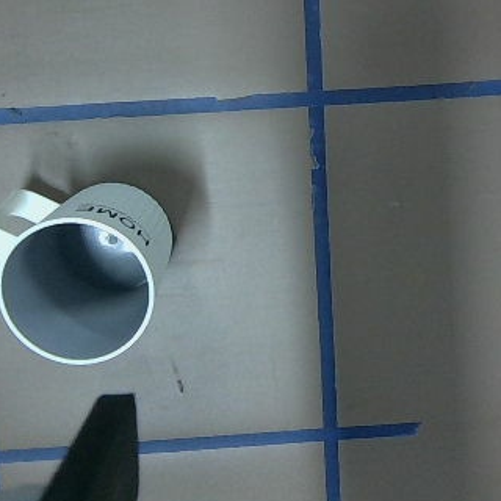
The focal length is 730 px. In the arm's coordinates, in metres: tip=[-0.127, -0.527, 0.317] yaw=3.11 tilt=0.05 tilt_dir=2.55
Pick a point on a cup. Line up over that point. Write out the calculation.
Cup: pixel (75, 277)
Where the gripper would land: (300, 172)
Gap right in the picture ≈ -0.148 m
Gap up in the picture ≈ -0.064 m
Picture right, in the arm's axes = (cos(yaw), sin(yaw)) = (cos(3.11), sin(3.11)) = (-1.000, 0.032)
Picture up, in the arm's axes = (-sin(yaw), cos(yaw)) = (-0.032, -1.000)
Move = gap right · picture right + gap up · picture up = -0.148 · (-1.000, 0.032) + (-0.064) · (-0.032, -1.000) = (0.150, 0.059) m
New position = tip + move = (-0.127, -0.527) + (0.150, 0.059) = (0.023, -0.468) m
Length of the move = √(0.150² + 0.059²) = 0.161 m
Already lined up (within 0.02 m)? 0.161 ≥ 0.02, so no
